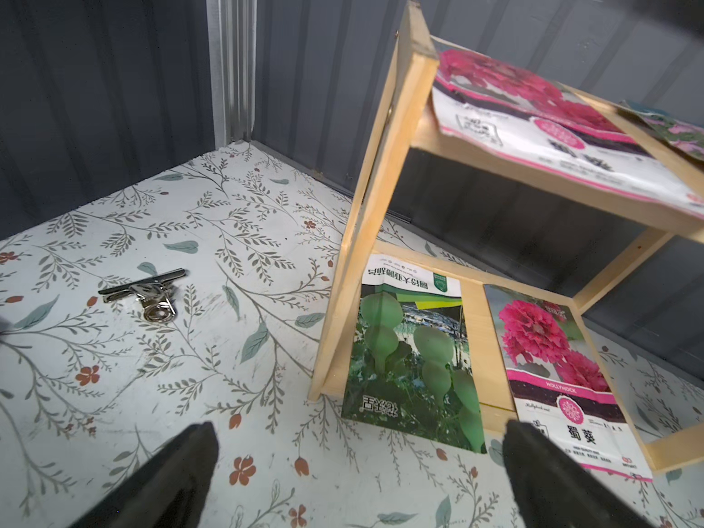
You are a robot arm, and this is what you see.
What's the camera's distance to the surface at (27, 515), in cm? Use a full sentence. Measured from the camera, the surface at (27, 515) is 17 centimeters away.
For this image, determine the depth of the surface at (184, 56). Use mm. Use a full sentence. From the viewpoint of this photo, the surface at (184, 56) is 400 millimeters away.
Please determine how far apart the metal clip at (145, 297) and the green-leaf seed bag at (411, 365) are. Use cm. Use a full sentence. In the real scene, the metal clip at (145, 297) and the green-leaf seed bag at (411, 365) are separated by 23 centimeters, point to point.
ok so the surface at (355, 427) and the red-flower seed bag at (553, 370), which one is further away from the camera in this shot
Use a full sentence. Of the two, the surface at (355, 427) and the red-flower seed bag at (553, 370), the farther is the red-flower seed bag at (553, 370).
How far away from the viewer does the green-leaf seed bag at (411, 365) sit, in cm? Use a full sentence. The green-leaf seed bag at (411, 365) appears at a camera distance of 26 centimeters.
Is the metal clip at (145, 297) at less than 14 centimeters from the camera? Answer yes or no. no
